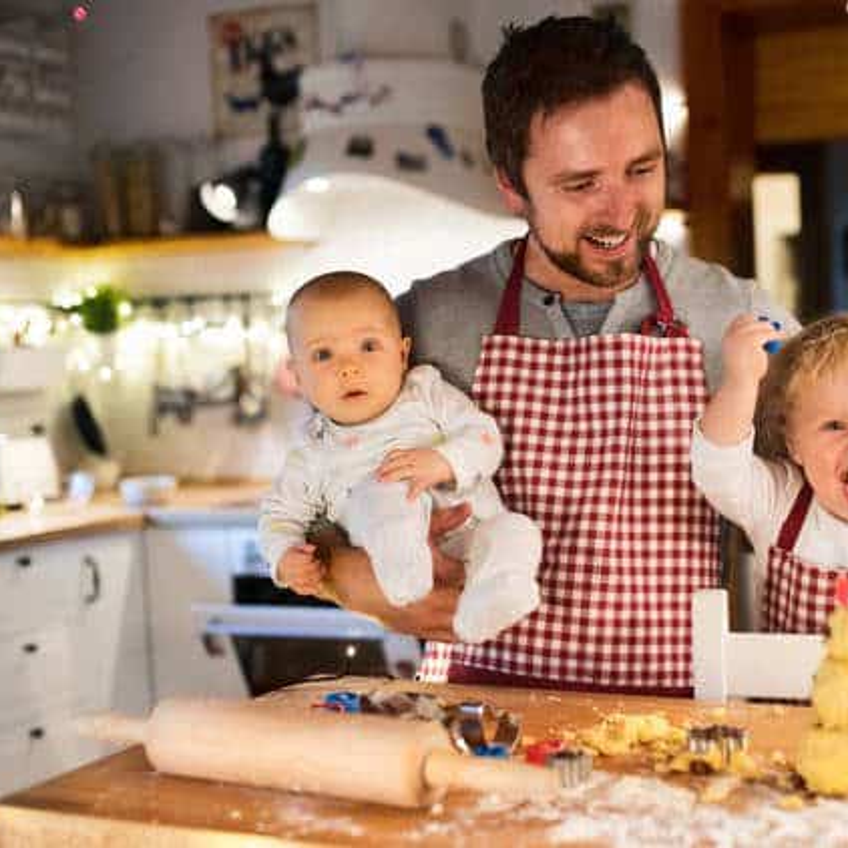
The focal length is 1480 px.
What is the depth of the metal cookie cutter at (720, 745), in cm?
120.5
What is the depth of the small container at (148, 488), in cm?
371.5
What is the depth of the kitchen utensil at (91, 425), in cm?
418.4
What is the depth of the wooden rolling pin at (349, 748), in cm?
119.2
